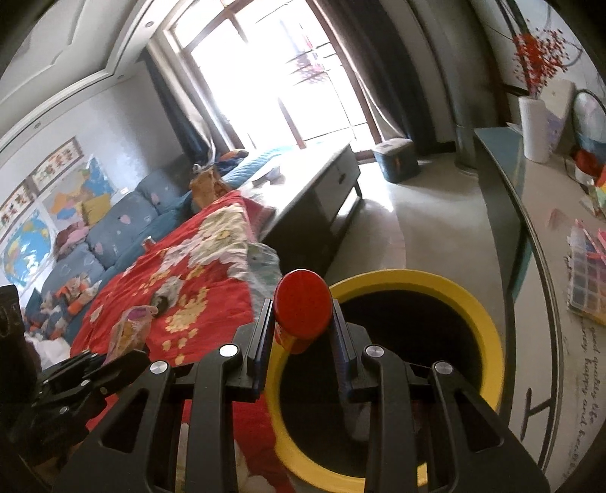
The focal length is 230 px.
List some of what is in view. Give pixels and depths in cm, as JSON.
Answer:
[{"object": "yellow-rimmed black bin", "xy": [474, 315], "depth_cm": 18.9}, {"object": "red plastic cylinder", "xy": [303, 303], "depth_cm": 10.4}]

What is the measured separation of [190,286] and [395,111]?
171.3cm

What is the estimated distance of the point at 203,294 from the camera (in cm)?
32.1

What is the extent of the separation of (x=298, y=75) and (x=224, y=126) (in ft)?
3.683

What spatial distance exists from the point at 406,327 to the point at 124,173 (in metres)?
3.456

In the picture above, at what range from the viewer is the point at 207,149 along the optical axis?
7.781 ft

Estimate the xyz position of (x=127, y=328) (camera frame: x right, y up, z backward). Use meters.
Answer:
(-0.119, -0.054, -0.119)

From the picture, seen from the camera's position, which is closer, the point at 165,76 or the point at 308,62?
the point at 308,62

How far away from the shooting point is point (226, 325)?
25.4cm

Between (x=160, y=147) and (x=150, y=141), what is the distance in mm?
188

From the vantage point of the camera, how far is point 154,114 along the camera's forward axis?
2.555m

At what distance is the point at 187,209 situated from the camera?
2099 mm

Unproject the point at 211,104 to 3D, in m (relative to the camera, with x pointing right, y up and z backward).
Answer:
(-1.077, 1.740, -2.248)

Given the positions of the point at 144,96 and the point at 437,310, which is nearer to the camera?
the point at 437,310

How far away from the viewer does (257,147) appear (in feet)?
8.462

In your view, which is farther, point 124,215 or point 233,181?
point 124,215

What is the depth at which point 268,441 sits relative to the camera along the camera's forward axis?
14.6 centimetres

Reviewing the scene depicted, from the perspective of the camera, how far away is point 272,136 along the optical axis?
7.882 ft
